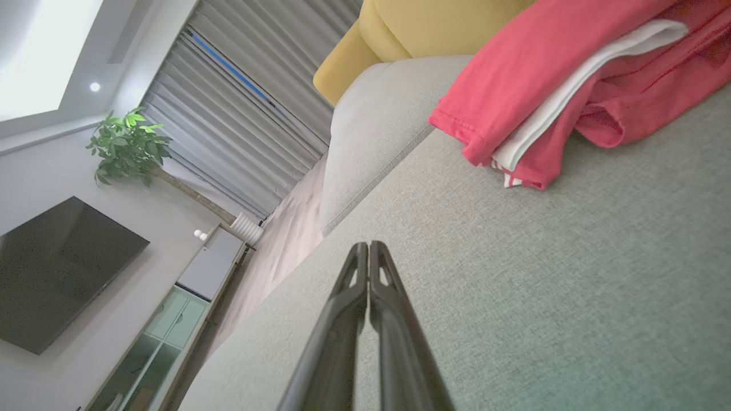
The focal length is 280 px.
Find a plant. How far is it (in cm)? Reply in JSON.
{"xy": [128, 142], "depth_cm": 262.6}
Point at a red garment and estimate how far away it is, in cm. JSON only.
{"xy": [571, 73], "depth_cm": 16.4}
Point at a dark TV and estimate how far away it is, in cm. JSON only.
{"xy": [51, 268], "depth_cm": 184.0}
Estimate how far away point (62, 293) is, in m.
1.796
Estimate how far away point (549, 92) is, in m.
0.171
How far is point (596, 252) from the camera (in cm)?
14.3
